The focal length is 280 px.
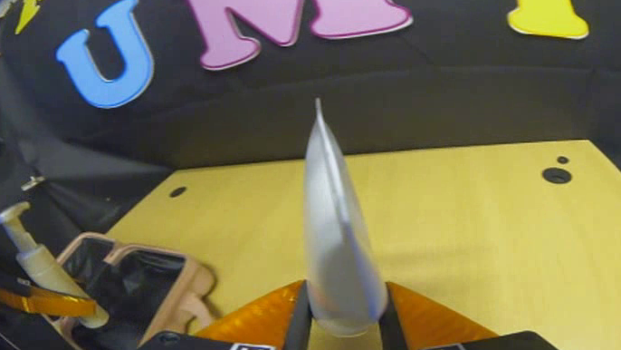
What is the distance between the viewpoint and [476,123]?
0.458m

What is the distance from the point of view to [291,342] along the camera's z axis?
8.2 cm

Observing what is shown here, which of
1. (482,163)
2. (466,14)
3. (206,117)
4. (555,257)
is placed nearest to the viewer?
(555,257)

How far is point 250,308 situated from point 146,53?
638mm

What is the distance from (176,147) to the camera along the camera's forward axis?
0.682 metres

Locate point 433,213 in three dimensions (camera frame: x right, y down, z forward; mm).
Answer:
(175, 61, 362)

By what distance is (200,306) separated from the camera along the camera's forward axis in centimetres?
31.5

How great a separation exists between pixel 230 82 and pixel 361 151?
1.074ft

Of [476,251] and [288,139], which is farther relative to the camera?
[288,139]

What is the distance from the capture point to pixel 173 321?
0.907 feet

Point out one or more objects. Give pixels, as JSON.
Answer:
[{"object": "soft white squeeze tube", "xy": [335, 247]}]

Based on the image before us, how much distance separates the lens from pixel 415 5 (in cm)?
33.0

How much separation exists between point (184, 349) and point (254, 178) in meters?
0.556

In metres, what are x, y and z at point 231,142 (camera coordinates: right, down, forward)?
(-0.193, -0.090, 0.642)

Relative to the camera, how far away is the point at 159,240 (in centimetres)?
55.7

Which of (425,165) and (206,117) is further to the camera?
(206,117)

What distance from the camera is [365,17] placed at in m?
0.370

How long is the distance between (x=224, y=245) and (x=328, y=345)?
27.9 cm
